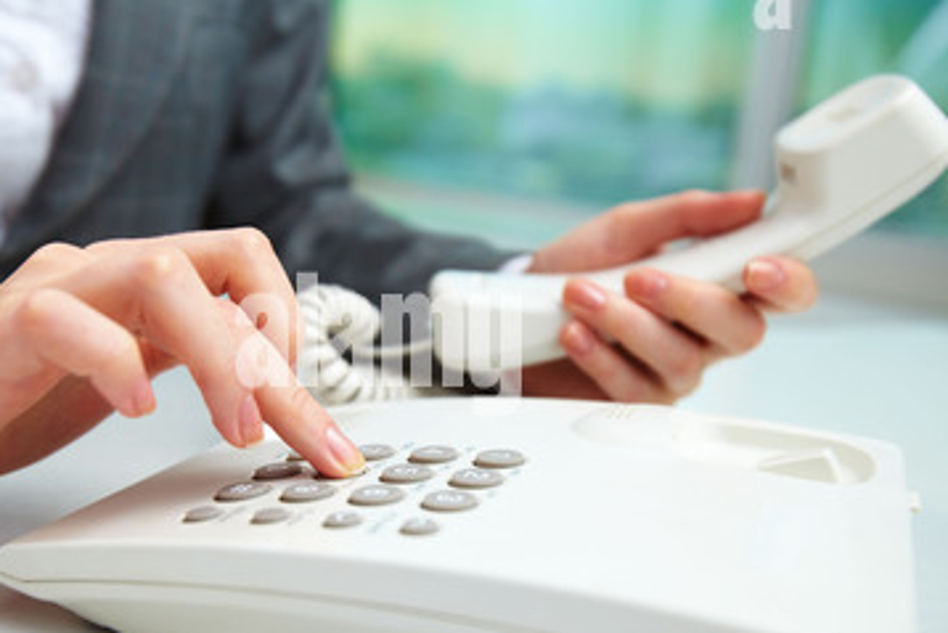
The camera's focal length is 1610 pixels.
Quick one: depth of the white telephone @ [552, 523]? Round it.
Maybe 38 cm.

